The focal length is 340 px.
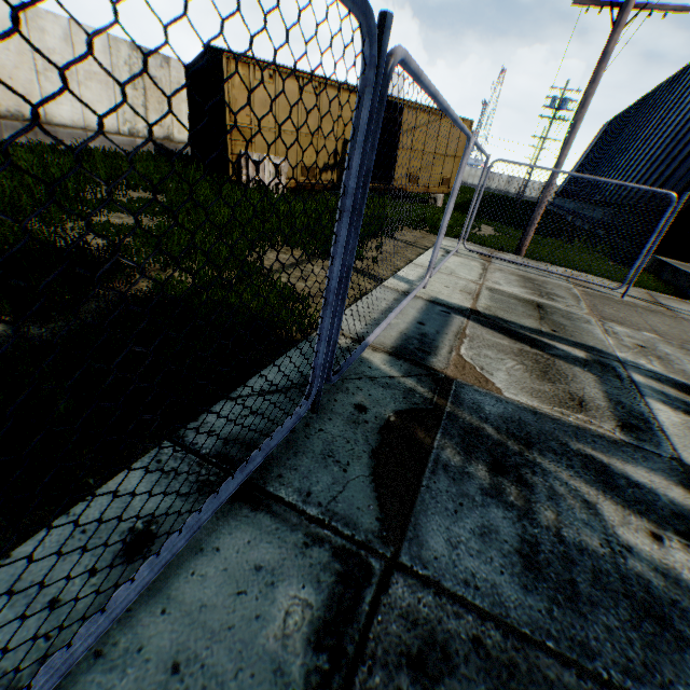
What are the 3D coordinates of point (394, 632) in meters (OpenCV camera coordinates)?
(0.20, 1.20, 1.44)

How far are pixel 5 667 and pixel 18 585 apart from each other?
28 centimetres

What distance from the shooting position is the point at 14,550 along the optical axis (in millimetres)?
1595

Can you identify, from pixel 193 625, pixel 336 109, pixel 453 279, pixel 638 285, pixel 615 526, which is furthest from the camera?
pixel 336 109

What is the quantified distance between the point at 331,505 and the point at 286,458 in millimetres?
404

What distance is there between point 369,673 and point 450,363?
2.68 metres

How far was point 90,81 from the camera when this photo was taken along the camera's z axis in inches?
457

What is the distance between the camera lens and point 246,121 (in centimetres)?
1075

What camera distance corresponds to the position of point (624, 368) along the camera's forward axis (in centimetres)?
432

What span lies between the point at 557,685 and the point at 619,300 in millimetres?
8336

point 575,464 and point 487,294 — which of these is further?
point 487,294

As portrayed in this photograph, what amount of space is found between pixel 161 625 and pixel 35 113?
64.9 inches

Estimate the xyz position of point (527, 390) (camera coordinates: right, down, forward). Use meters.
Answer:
(1.79, 0.45, 3.38)

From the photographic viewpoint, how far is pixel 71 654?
1073 millimetres

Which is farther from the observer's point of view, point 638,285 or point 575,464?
point 638,285

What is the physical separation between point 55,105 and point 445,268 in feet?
44.0

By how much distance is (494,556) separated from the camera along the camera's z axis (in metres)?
1.82

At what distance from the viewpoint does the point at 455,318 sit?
473cm

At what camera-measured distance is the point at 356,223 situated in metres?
1.96

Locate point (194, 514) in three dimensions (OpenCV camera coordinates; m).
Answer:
(-0.66, 0.75, 1.52)

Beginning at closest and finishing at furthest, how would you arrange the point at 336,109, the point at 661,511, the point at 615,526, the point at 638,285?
the point at 615,526 → the point at 661,511 → the point at 638,285 → the point at 336,109

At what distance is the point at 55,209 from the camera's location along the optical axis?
18.5 feet

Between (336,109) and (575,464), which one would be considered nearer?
(575,464)
